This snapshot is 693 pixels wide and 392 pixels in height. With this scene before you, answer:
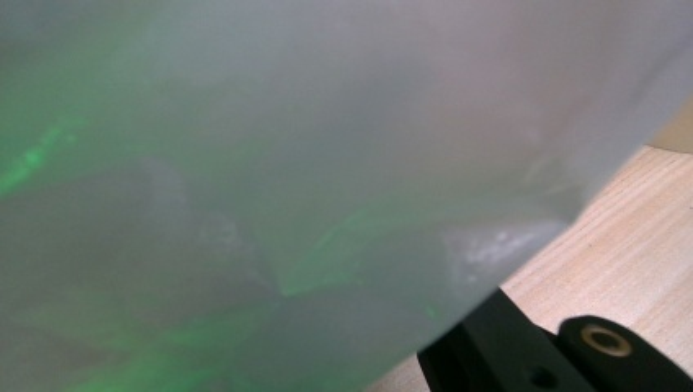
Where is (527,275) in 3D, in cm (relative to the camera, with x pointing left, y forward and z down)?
(-6.5, 12.7, 2.8)

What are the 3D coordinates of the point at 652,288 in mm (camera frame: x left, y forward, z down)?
(-120, 138, 36)

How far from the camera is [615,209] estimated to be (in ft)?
0.520

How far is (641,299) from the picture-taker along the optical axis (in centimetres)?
13.5

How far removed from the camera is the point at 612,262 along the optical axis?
0.471ft

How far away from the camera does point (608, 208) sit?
0.520ft

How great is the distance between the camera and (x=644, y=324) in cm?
12.9

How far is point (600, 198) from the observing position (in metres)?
0.161

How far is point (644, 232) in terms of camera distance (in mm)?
153

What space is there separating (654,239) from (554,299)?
61 mm

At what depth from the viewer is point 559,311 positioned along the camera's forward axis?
0.411 feet

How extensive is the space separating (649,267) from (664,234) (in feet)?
0.071

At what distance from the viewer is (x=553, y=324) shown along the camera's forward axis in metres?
0.109

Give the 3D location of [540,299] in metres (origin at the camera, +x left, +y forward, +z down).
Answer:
(-0.069, 0.126, 0.037)
